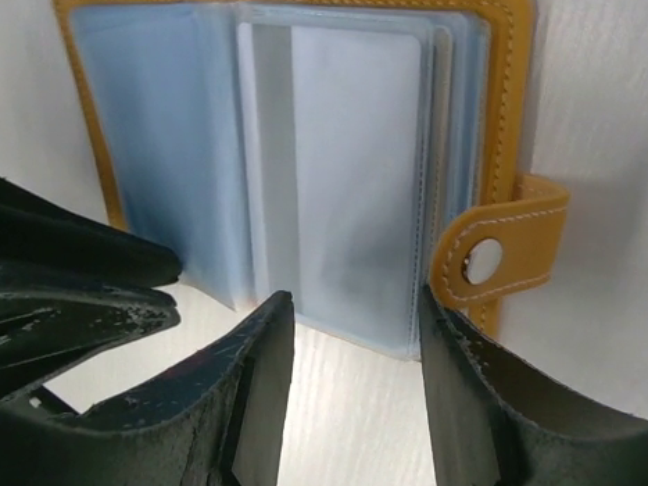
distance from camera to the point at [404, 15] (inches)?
about 4.9 inches
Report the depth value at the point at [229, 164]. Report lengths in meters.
about 0.166 meters
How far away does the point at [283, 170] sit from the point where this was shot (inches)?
about 6.1 inches
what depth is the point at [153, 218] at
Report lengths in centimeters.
about 20.1 centimeters
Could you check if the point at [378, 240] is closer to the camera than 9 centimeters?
no
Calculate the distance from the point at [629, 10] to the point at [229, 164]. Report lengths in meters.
about 0.112 meters
